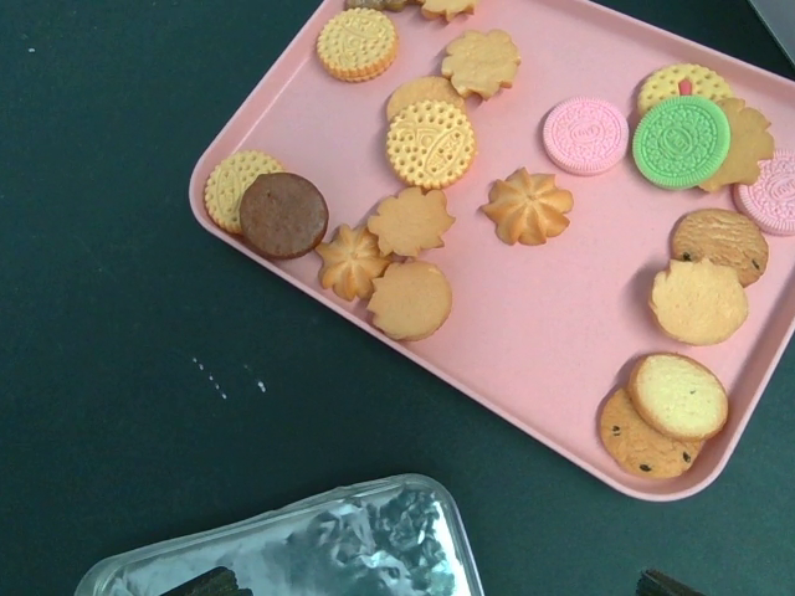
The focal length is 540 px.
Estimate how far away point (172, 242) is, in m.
0.305
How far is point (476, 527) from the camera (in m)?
0.243
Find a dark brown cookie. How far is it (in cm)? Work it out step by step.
Position in the image: (283, 214)
Opposite edges: (240, 216), (327, 216)
Span in pixels = 327 - 240 = 87 px
Actual span ≈ 4.3 cm
Distance = focal length * actual span / span in pixels = 540 * 4.3 / 87 = 26.7 cm
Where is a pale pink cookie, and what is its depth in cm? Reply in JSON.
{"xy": [789, 201], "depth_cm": 25.6}
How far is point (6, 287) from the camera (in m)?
0.312
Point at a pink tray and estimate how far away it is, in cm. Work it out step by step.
Position in the image: (539, 340)
Opposite edges: (274, 65), (793, 328)
Span in pixels = sqrt((793 - 274)^2 + (328 - 65)^2) = 582 px
Actual span ≈ 30.4 cm
Distance = focal length * actual span / span in pixels = 540 * 30.4 / 582 = 28.2 cm
